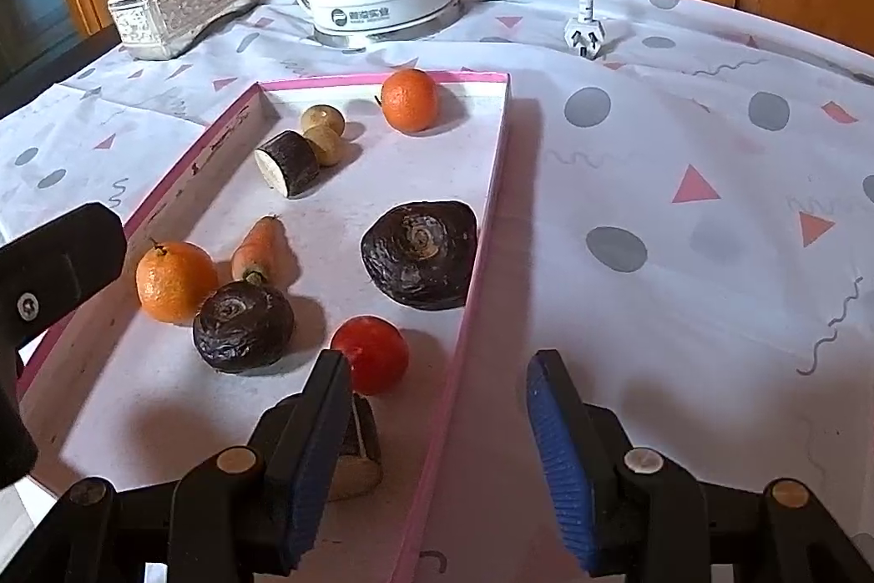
Would a ruler show the dark carved round fruit at pixel (418, 250) as wider than 0.035 m? Write 1 for yes and 0 for no.
Answer: 1
So how far is the dark carved round fruit at pixel (418, 250) from the pink-rimmed tray at pixel (122, 401) in metres?
Answer: 0.151
Say the depth of the red fruit at pixel (372, 344). Measure in metres.
Answer: 0.178
